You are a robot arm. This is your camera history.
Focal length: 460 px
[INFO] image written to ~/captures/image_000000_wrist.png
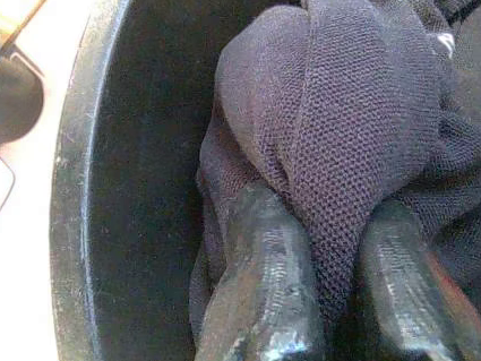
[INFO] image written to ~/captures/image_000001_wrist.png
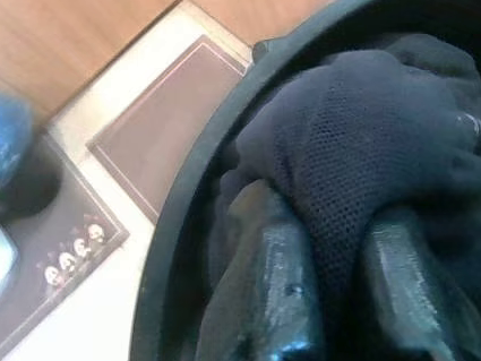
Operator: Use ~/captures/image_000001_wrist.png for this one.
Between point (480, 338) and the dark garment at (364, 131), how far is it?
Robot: approximately 3.4cm
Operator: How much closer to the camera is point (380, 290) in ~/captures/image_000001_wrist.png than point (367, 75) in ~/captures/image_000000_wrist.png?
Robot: 2.1cm
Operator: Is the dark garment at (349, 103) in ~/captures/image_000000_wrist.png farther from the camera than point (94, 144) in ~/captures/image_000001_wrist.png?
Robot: no
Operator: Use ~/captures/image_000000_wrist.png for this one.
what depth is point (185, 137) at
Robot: approximately 15.4cm
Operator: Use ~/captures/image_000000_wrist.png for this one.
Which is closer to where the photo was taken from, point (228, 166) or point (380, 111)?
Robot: point (380, 111)
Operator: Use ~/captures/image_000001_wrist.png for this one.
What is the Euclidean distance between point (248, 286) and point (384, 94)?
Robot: approximately 4.2cm
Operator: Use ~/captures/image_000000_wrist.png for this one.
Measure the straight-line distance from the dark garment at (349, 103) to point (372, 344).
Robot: approximately 4.0cm
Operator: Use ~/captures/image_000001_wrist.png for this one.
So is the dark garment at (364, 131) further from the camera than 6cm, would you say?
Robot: yes
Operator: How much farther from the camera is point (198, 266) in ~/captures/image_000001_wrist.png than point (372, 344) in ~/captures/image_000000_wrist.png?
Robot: 9.8cm
